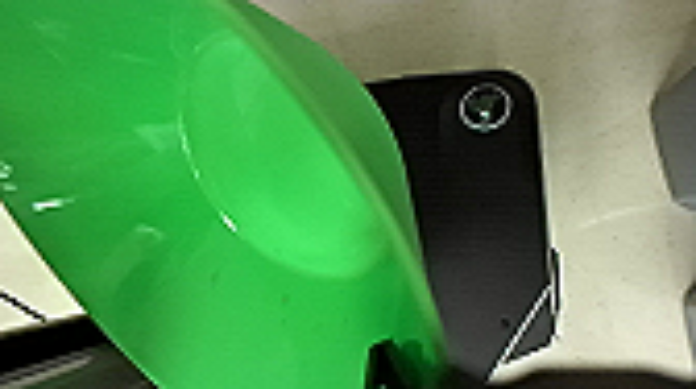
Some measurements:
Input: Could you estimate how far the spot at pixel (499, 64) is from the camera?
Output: 27.8 in.
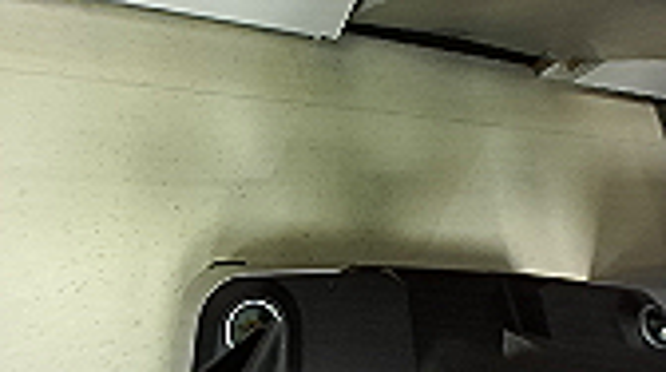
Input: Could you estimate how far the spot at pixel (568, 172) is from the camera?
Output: 38.3 in.
